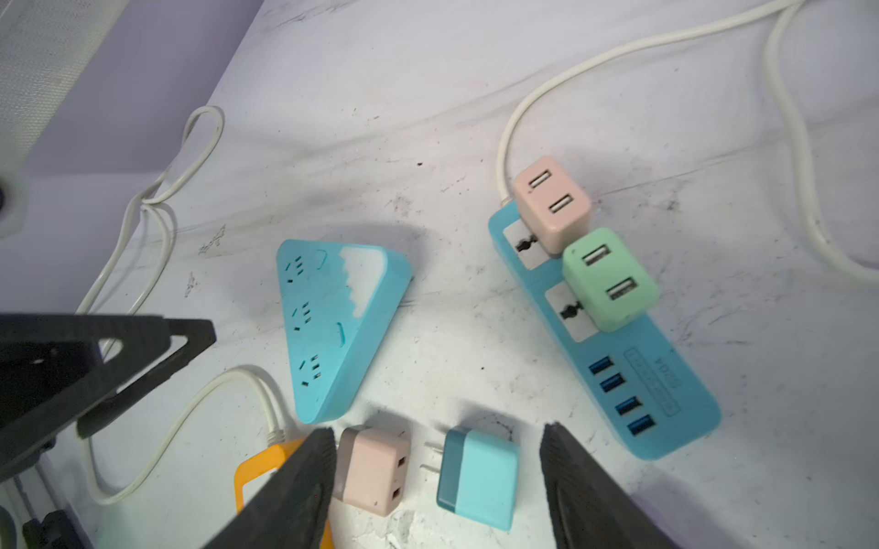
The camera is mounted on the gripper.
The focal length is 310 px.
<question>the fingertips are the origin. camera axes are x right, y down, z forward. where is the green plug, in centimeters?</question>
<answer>(8.4, -4.0, 4.7)</answer>
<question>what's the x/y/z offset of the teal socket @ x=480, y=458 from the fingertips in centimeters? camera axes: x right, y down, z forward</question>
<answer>(2.9, 5.7, 8.9)</answer>
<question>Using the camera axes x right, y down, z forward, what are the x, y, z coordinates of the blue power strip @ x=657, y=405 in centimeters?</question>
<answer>(11.6, 6.8, 16.0)</answer>
